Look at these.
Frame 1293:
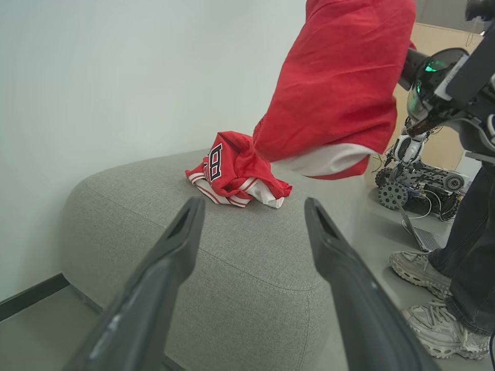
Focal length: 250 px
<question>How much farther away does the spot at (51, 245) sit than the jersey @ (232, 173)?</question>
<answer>roughly 11.6 cm</answer>
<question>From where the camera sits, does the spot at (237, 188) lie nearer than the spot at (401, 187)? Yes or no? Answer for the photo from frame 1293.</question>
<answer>yes</answer>
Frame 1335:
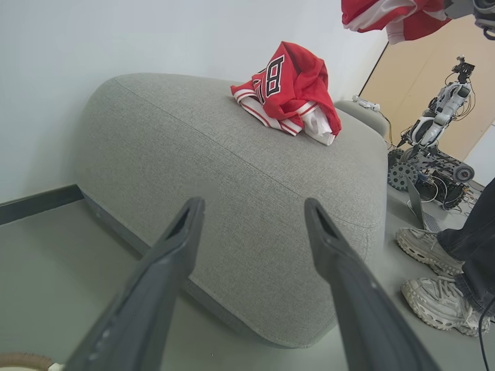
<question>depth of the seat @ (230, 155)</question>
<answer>roughly 34.3 cm</answer>
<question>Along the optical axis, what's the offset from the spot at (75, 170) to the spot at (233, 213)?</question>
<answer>roughly -13.9 cm</answer>
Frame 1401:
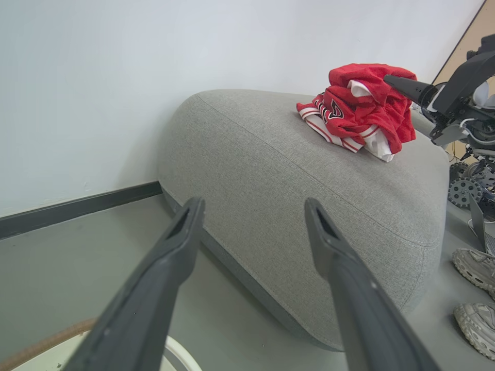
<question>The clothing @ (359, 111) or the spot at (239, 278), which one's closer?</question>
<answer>the clothing @ (359, 111)</answer>
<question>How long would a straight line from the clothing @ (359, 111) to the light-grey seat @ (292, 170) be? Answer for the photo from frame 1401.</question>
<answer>roughly 16.4 cm</answer>
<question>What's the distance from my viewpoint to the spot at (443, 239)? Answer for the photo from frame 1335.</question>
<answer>roughly 85.9 cm</answer>
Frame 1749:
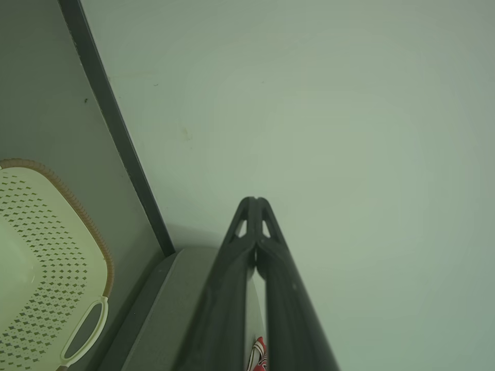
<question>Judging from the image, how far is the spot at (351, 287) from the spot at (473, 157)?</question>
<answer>roughly 52.4 cm</answer>
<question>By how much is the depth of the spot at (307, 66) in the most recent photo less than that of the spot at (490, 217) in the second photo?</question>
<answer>18.7 cm</answer>
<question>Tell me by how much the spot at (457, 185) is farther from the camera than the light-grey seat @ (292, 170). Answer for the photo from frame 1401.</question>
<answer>roughly 106.9 cm</answer>
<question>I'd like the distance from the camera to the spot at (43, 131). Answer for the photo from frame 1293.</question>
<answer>roughly 46.4 cm</answer>
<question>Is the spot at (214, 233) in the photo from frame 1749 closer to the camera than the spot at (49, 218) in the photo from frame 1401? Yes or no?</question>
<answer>no</answer>
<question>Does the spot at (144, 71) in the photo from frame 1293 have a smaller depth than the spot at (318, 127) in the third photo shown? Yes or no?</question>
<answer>no</answer>
